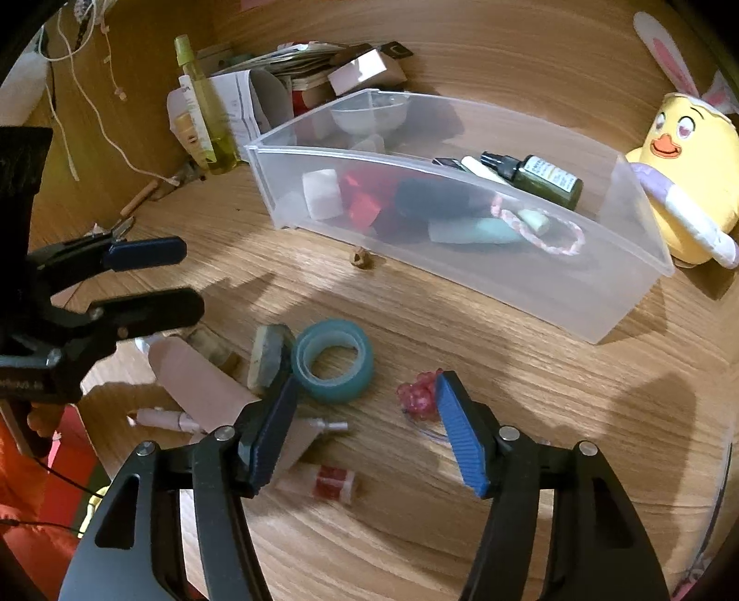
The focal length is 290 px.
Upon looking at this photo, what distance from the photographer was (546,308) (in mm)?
136

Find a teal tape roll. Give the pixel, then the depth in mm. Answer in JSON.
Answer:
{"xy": [333, 361], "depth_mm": 148}

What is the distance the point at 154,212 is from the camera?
1.004 feet

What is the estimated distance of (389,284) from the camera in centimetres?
17.6

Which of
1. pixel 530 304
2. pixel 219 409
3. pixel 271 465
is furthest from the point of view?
pixel 530 304

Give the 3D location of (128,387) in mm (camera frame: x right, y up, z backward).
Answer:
(-170, -58, -148)

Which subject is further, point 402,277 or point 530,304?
point 402,277

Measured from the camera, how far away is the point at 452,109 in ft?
0.678

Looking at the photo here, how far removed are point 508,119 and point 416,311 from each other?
19.3cm

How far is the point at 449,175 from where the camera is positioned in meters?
0.112

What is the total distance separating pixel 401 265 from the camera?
18.4 centimetres

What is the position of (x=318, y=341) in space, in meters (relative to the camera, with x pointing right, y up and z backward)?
(-0.022, -0.017, -0.141)

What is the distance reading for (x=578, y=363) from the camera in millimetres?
126

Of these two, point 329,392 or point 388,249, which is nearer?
point 329,392

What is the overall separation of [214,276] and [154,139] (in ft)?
1.185

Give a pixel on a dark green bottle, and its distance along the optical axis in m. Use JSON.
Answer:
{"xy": [545, 180], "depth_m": 0.172}

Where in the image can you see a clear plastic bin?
(462, 273)

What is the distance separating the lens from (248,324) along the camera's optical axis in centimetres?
17.0

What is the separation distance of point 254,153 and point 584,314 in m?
0.227

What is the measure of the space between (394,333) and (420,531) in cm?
10.3
